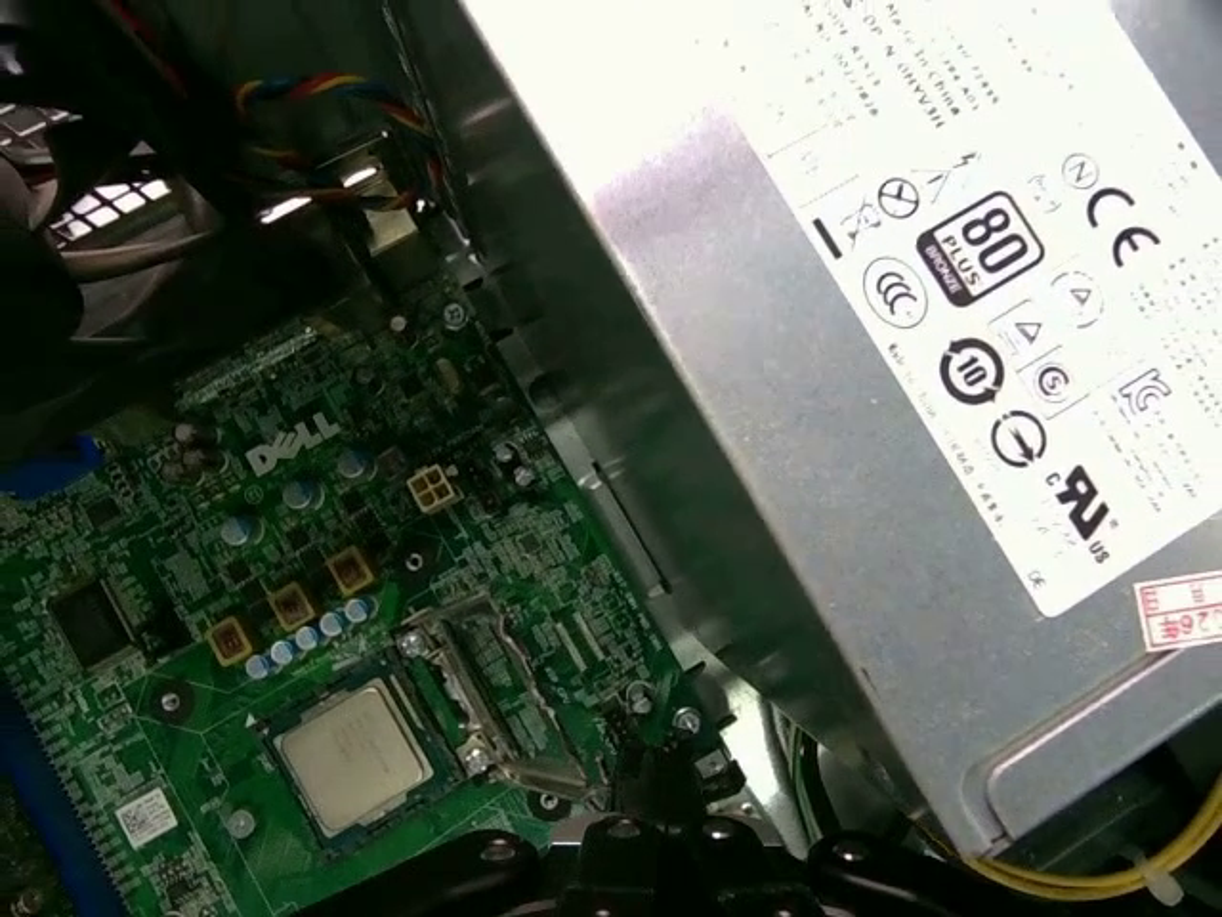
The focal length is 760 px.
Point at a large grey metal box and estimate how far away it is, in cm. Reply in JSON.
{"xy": [812, 533], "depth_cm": 7.5}
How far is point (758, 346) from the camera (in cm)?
7.6
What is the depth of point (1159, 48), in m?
0.081
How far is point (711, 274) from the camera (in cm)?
7.7
